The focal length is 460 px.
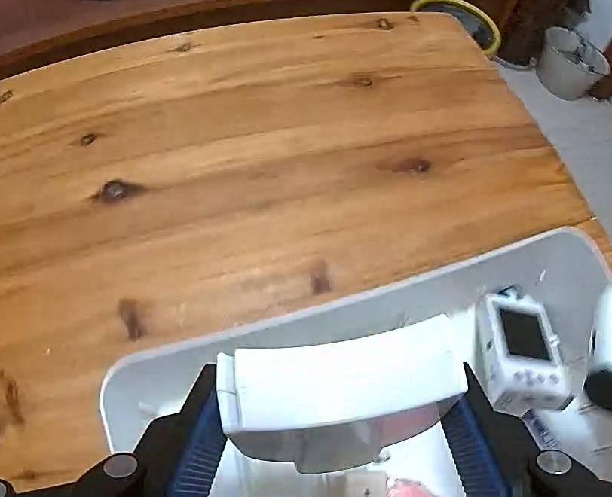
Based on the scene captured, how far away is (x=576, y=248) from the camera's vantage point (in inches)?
10.68

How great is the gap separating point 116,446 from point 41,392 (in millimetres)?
123

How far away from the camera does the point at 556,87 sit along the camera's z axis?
1.413 metres

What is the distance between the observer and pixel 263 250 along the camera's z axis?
0.335 m

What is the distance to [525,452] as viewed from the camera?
7.6 cm

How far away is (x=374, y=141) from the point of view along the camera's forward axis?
0.395 meters

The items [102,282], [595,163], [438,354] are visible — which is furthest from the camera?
[595,163]

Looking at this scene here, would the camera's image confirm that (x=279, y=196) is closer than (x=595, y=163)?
Yes

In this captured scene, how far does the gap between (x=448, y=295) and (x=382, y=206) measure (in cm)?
10.6

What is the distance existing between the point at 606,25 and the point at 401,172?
60.99 inches

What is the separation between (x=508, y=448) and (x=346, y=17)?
0.508 metres

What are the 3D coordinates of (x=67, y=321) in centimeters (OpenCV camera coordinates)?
(-16.9, 5.0, 29.4)

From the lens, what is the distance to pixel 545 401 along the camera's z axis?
0.252 metres

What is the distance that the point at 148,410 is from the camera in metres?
0.248

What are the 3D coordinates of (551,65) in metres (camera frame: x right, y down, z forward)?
(0.851, -0.650, 1.374)

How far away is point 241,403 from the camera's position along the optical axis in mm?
90

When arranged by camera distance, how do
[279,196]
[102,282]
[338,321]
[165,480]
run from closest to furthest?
[165,480] < [338,321] < [102,282] < [279,196]

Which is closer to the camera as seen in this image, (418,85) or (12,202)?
(12,202)

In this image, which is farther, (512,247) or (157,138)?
(157,138)

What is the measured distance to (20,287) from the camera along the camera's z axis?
0.988 ft

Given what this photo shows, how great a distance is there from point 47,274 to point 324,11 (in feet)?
3.329

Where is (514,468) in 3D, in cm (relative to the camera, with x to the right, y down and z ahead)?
(3.8, 4.0, 7.2)

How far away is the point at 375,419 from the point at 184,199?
0.289 meters
